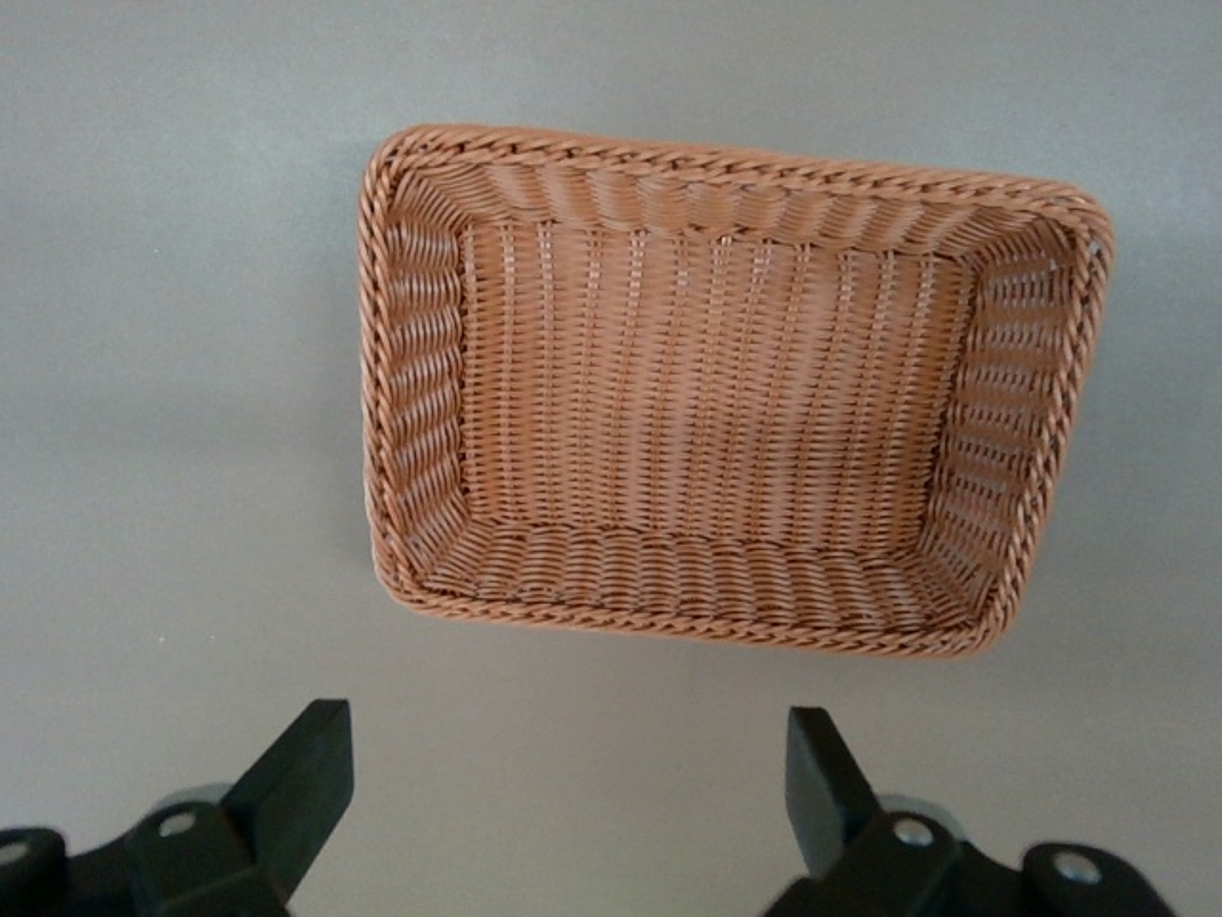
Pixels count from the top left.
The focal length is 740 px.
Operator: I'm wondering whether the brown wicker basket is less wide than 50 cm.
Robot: yes
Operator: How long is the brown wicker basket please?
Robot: 34.3 cm
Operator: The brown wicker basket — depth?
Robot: 41.8 cm
